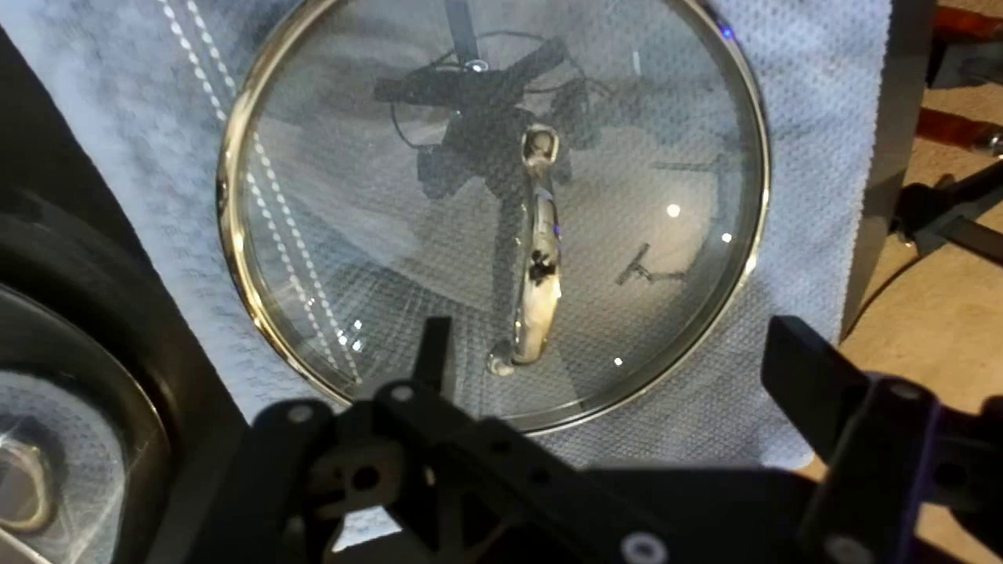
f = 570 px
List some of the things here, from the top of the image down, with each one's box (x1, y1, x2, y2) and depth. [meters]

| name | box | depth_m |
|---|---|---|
| glass pot lid | [218, 0, 769, 432] | 0.265 |
| light blue towel | [0, 0, 891, 467] | 0.222 |

